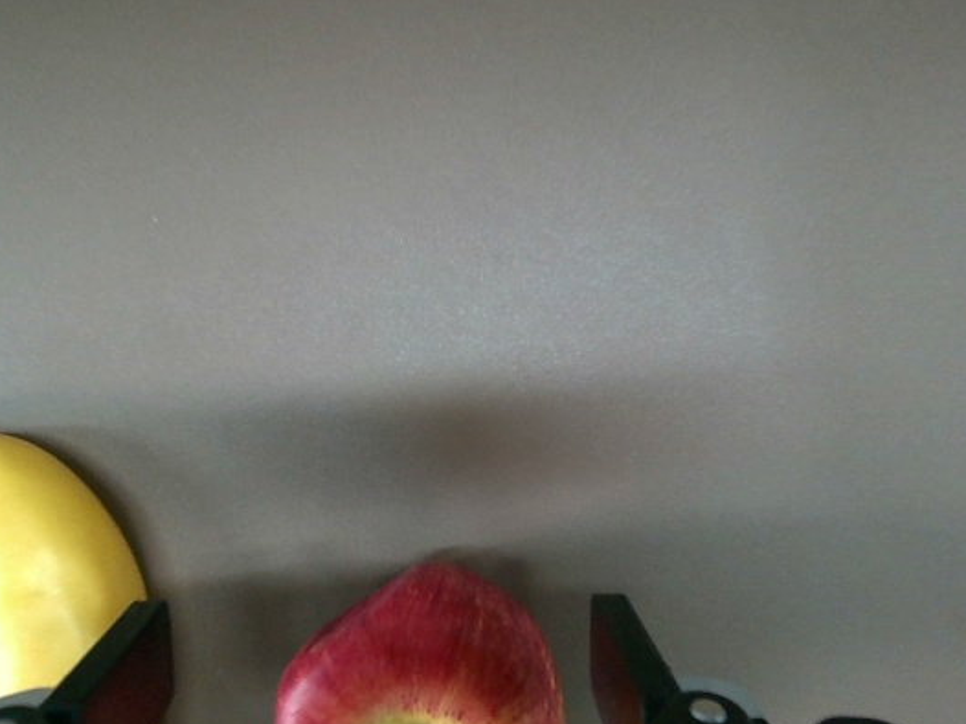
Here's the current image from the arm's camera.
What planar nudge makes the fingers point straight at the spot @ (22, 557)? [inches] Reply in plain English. Adjust 3.9 inches left and 0.1 inches up.
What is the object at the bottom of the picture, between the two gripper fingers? A red apple
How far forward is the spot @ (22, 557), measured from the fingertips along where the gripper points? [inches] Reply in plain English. 1.0 inches in the pointing direction.
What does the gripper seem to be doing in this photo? It seems to be lining up to grasp a piece of fruit.
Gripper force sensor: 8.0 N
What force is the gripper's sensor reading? 8.0 N
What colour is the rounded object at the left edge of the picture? The rounded object at the left edge is yellow.
